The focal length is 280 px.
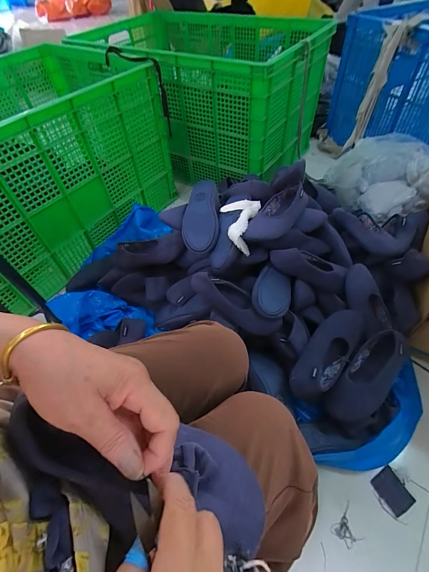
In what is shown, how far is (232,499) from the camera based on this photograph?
233 millimetres

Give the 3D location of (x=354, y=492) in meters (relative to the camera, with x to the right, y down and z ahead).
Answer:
(0.322, 0.473, 0.645)

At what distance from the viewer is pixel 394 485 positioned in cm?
64.4

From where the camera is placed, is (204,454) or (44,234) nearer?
(204,454)

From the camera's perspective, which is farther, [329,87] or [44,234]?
[329,87]

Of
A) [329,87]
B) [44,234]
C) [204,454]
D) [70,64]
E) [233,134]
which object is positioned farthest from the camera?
[329,87]

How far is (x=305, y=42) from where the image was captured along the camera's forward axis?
0.995 m

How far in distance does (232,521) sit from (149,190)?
1225 mm

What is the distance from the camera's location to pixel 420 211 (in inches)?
39.74

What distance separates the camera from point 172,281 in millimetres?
890

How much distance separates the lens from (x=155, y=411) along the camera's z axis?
0.662 ft

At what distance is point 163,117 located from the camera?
112.0 cm

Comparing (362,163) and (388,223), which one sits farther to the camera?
(362,163)

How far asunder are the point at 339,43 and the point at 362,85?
0.463 m

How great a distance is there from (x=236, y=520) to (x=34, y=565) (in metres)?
0.150

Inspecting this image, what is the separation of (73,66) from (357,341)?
1608mm

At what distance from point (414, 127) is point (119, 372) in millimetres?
1628

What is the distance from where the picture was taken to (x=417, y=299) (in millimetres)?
743

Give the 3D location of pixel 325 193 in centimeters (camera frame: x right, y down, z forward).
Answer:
(39.9, -33.2, 101.6)

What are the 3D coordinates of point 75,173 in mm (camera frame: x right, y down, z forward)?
(-458, -368, 925)

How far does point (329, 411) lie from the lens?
63.2cm

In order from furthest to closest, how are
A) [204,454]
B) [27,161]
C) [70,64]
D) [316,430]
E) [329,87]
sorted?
[329,87]
[70,64]
[27,161]
[316,430]
[204,454]

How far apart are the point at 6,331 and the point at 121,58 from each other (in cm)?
122.4
